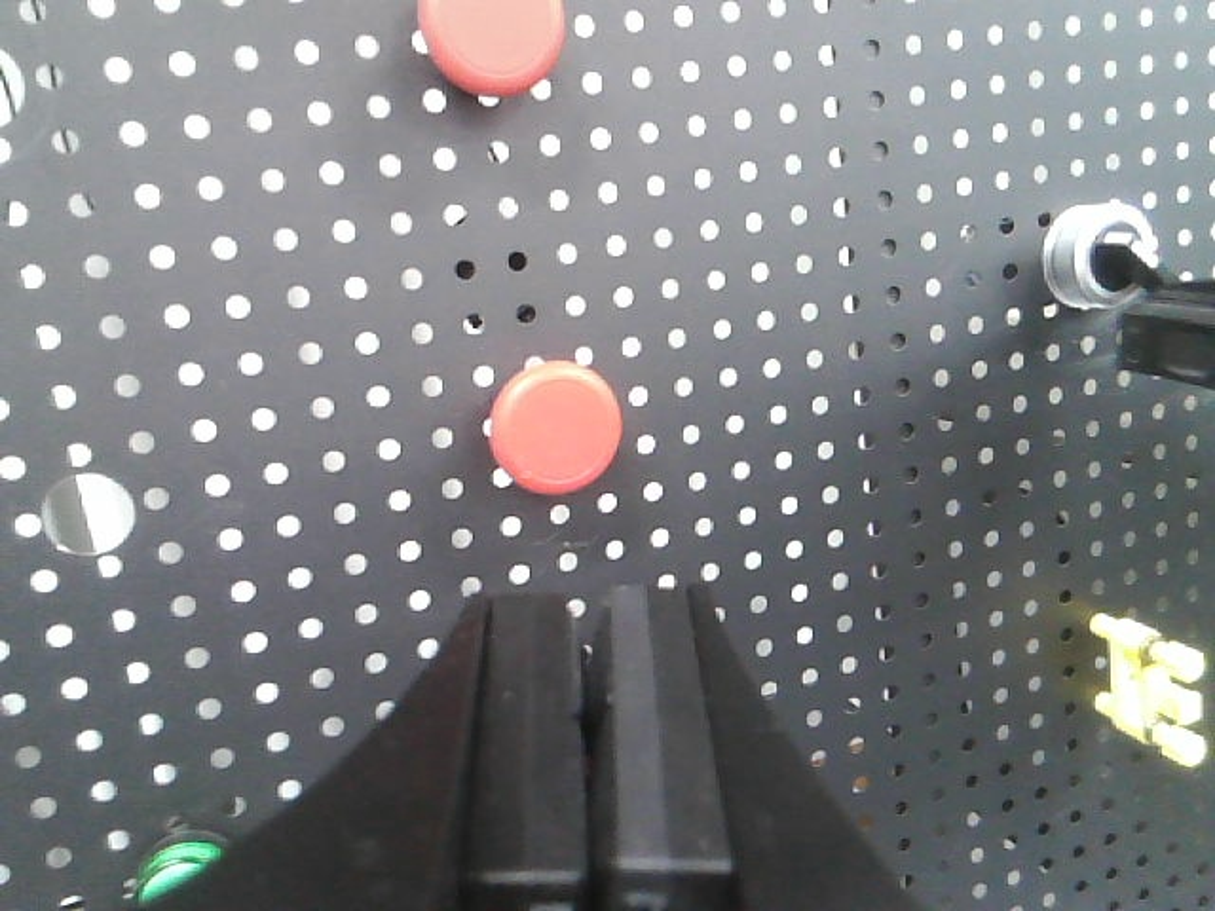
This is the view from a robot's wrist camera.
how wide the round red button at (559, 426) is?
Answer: 0.038 m
